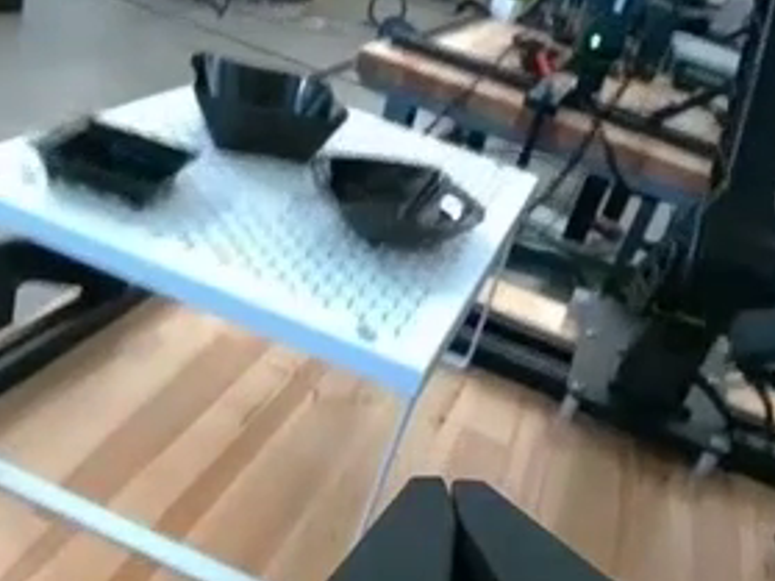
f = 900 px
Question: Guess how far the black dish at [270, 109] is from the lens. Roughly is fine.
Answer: 48 centimetres

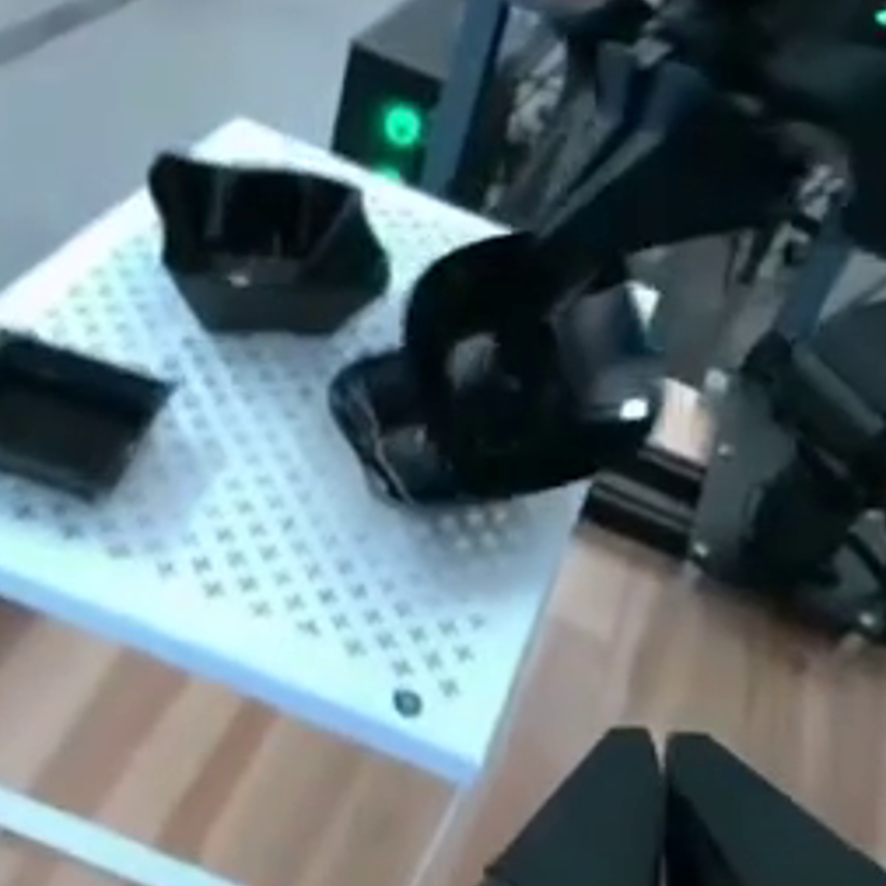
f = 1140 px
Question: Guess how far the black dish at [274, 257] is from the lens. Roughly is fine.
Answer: 45 centimetres

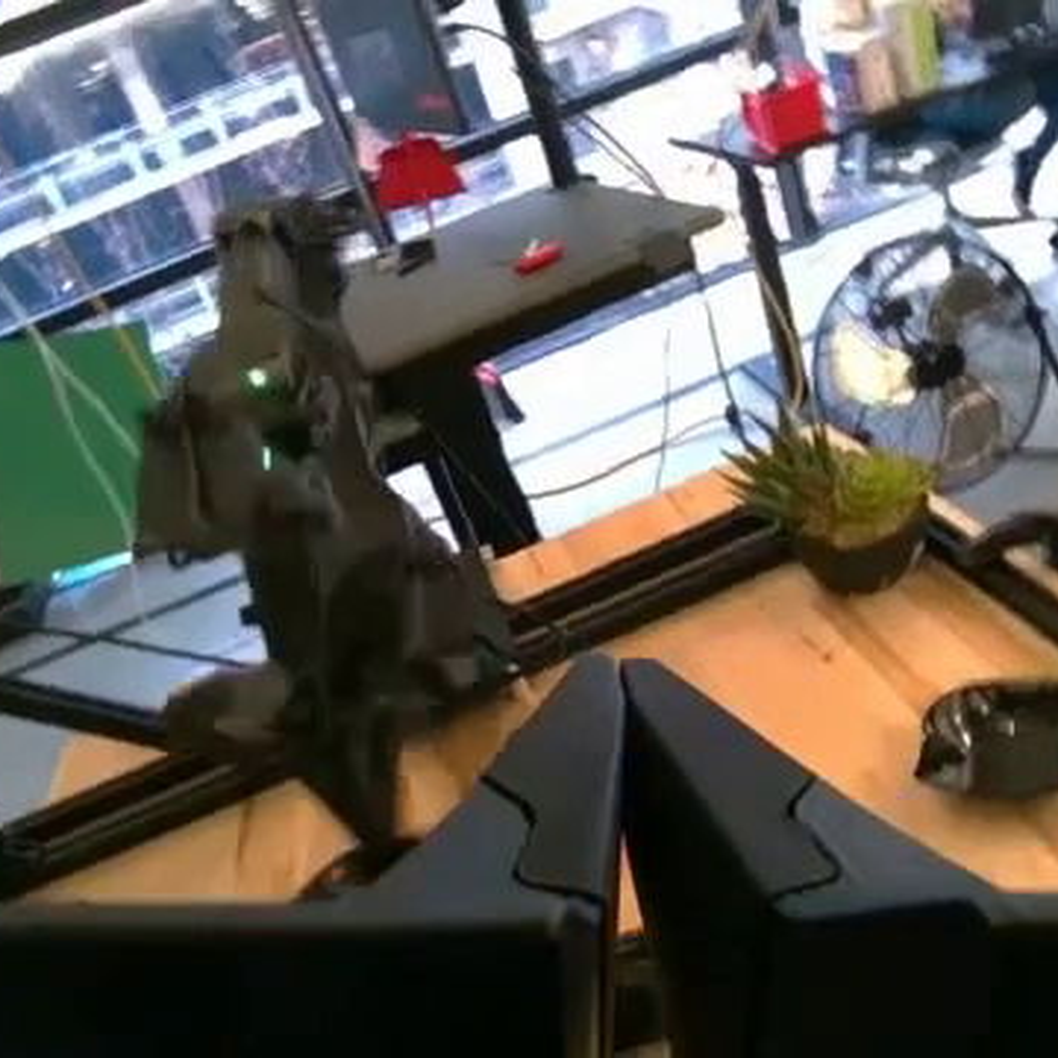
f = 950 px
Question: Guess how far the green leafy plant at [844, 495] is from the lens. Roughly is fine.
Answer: 65 centimetres

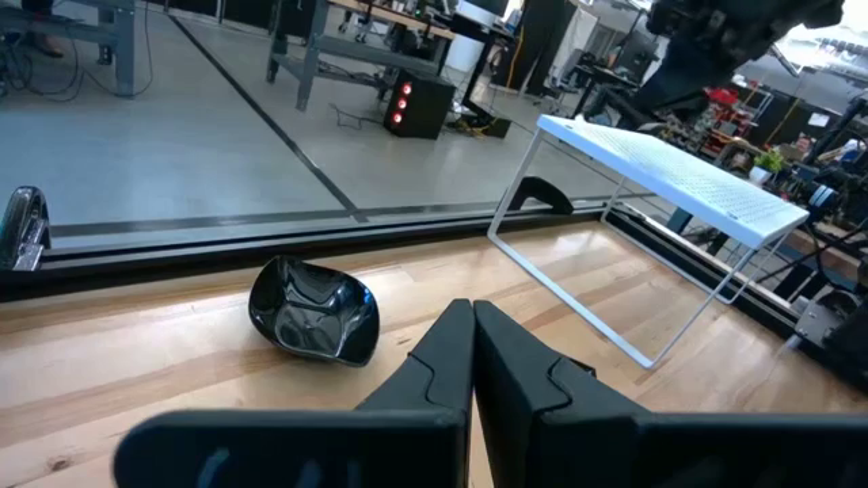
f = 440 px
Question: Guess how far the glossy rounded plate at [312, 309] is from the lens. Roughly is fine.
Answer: 30 centimetres

